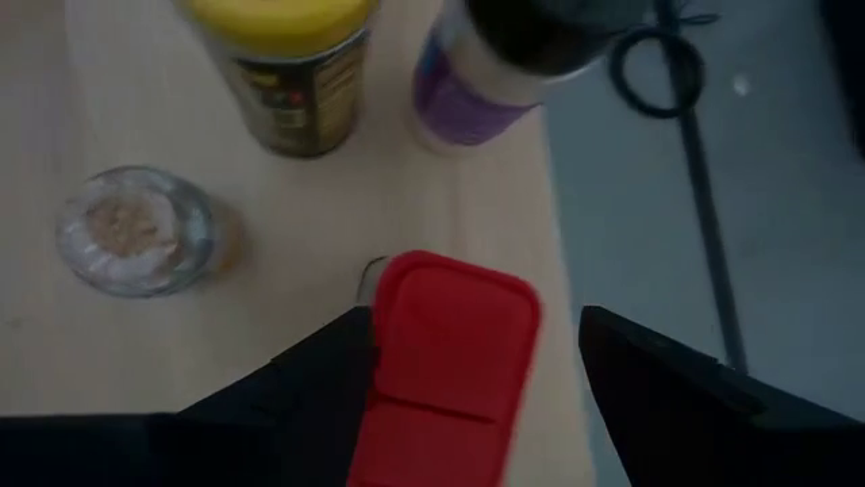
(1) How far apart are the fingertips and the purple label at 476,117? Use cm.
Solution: 7.3
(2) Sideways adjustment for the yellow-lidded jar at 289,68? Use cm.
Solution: left 4.4
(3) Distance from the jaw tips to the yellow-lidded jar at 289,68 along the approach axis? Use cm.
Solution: 1.1
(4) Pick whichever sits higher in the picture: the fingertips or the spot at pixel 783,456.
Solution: the fingertips
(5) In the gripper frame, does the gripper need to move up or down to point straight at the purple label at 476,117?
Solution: up
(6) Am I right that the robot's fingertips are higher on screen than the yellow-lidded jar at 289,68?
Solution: no
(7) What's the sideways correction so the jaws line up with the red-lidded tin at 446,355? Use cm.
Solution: left 0.8
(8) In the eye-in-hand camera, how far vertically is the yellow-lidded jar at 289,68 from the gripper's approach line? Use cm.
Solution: up 5.9
